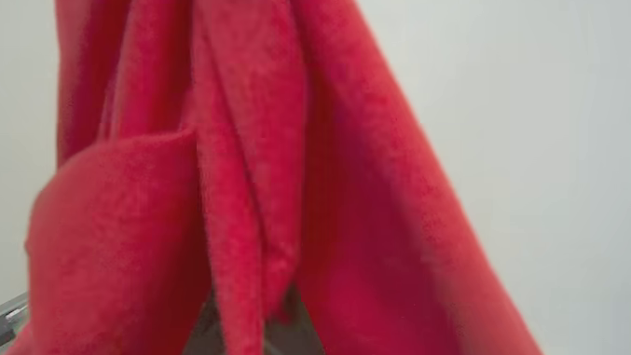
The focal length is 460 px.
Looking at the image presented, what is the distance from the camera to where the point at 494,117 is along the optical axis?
0.576 metres

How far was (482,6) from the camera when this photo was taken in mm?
548

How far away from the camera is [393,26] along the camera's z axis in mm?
617

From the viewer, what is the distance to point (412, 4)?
0.595 meters

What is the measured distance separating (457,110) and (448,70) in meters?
0.049

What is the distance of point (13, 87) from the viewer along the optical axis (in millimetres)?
725

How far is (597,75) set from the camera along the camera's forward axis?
50.2cm

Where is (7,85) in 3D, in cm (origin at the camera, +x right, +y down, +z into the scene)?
(-50.1, -15.4, 71.7)

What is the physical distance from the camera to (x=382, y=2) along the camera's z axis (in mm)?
615

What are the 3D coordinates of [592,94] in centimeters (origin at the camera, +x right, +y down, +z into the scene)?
(28.8, -8.4, 51.0)

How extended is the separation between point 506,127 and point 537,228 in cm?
13.3

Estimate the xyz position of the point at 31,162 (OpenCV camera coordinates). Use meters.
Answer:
(-0.504, -0.030, 0.768)

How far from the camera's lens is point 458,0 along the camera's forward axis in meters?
0.562

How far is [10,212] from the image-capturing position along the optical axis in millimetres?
753
